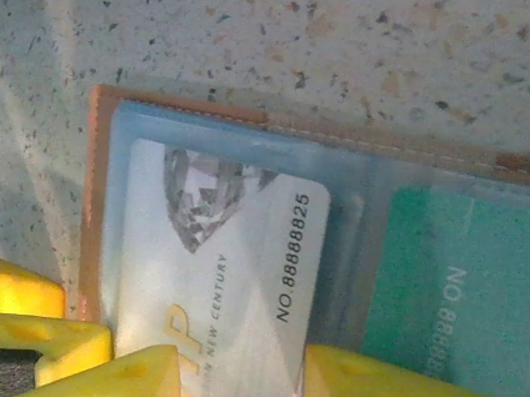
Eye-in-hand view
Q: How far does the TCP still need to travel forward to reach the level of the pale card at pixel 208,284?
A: That'd be 19 millimetres.
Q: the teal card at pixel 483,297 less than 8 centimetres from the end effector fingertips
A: yes
